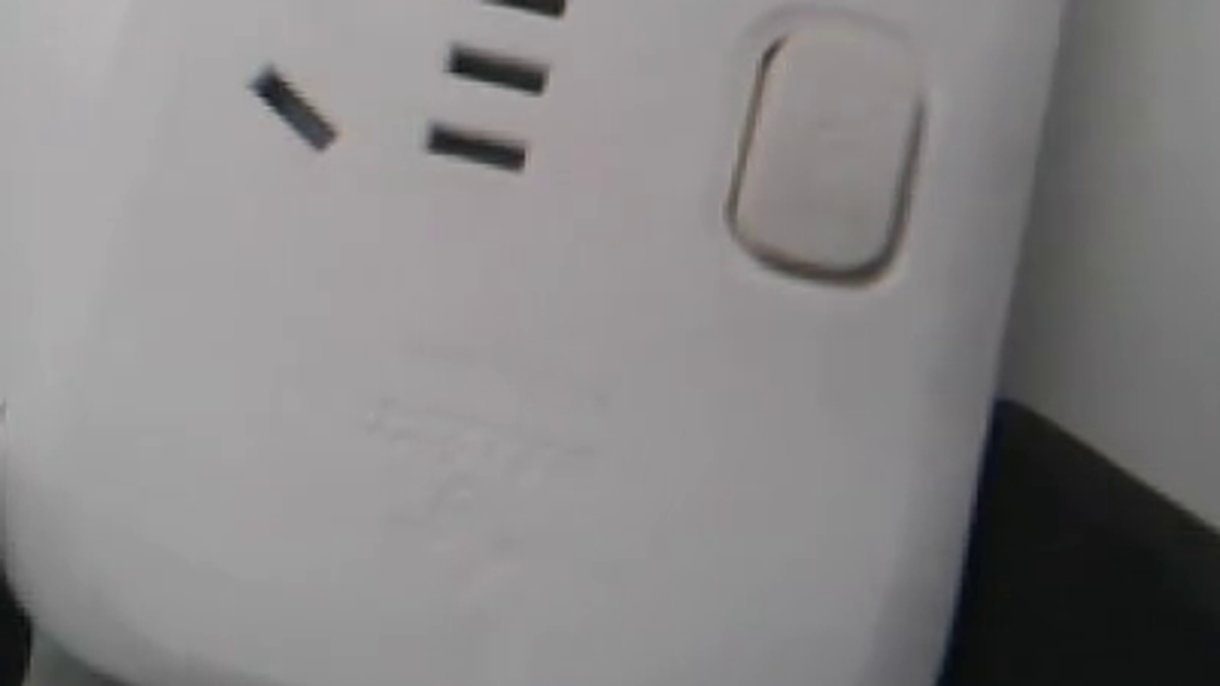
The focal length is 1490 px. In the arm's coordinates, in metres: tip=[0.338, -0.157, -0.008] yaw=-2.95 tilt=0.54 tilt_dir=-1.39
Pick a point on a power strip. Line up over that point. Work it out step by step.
Power strip: at (508, 408)
Going straight down, the gripper lands at: (491, 573)
Error right in the image ≈ 0.001 m
Error up in the image ≈ 0.013 m
Image right, in the arm's axes = (cos(yaw), sin(yaw)) = (cos(-2.95), sin(-2.95)) = (-0.982, -0.190)
Image up, in the arm's axes = (-sin(yaw), cos(yaw)) = (0.190, -0.982)
Move = error right × image right + error up × image up = 0.001 × (-0.982, -0.190) + 0.013 × (0.190, -0.982) = (0.001, -0.013) m
New position = tip + move = (0.338, -0.157) + (0.001, -0.013) = (0.339, -0.170) m
Length of the move = √(0.001² + (-0.013)²) = 0.013 m
Lined up before moving (within 0.02 m)? 0.013 < 0.02, so yes
